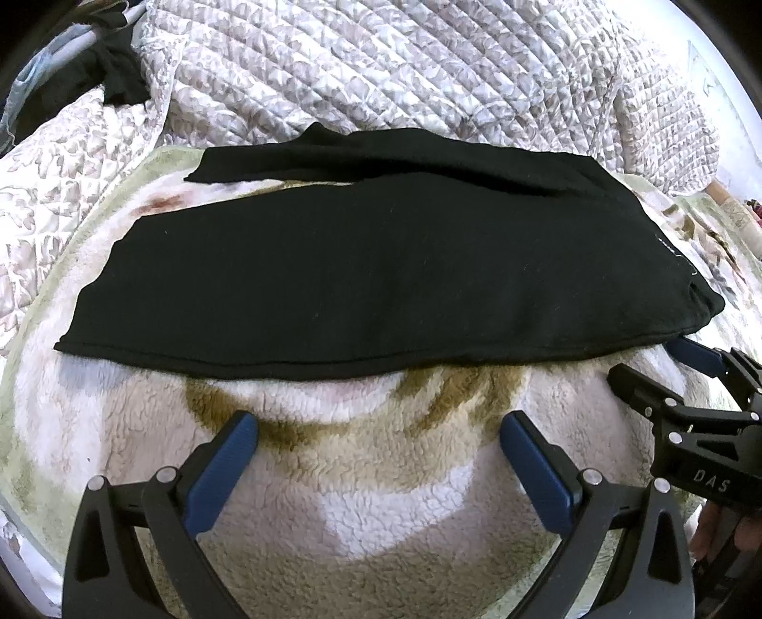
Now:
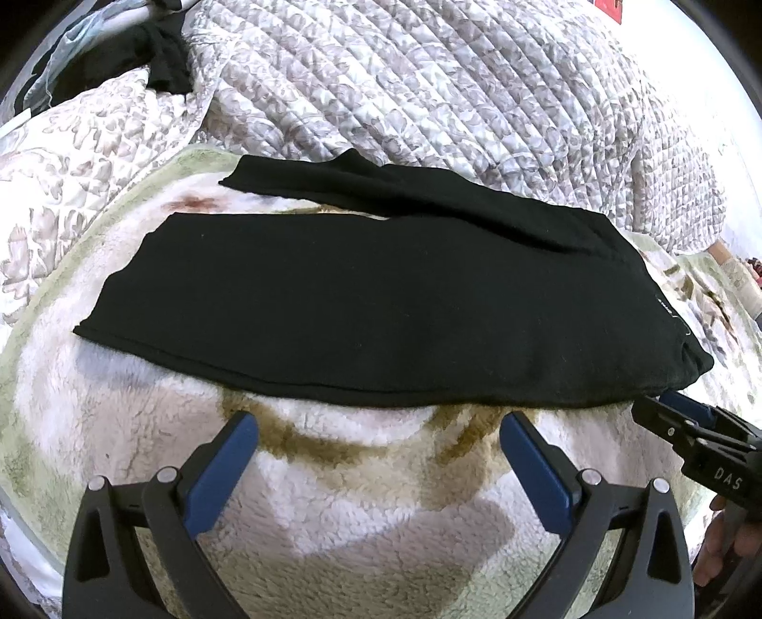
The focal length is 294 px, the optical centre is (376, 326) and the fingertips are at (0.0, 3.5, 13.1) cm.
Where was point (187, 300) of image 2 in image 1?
[151, 297]
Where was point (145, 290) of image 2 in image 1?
[116, 295]
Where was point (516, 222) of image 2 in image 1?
[495, 170]
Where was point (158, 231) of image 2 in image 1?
[126, 237]
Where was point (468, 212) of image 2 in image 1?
[442, 165]
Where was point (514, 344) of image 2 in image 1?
[494, 295]
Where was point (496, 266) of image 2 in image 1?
[473, 215]
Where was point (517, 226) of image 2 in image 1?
[498, 174]
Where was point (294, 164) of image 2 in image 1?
[258, 147]
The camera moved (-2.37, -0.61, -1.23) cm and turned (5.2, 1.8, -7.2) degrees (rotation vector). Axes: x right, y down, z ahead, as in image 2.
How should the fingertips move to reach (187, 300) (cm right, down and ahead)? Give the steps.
In image 1: (151, 297)
Lens distortion: too large to triangulate
Depth by eye ≈ 14.2 cm
Right of the camera ≈ -10.8 cm
Down from the camera ≈ -1.5 cm
From the fingertips = (right, down, depth) − fingertips = (-10.8, -1.5, 14.2) − (0.0, 3.5, 13.1) = (-10.8, -5.0, 1.1) cm
Would the fingertips close on that exact spot? no
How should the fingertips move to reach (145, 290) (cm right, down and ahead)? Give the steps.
In image 1: (116, 295)
Lens distortion: too large to triangulate
Depth by eye ≈ 13.7 cm
Right of the camera ≈ -14.1 cm
Down from the camera ≈ -2.2 cm
From the fingertips = (right, down, depth) − fingertips = (-14.1, -2.2, 13.7) − (0.0, 3.5, 13.1) = (-14.1, -5.7, 0.6) cm
Would the fingertips close on that exact spot? no
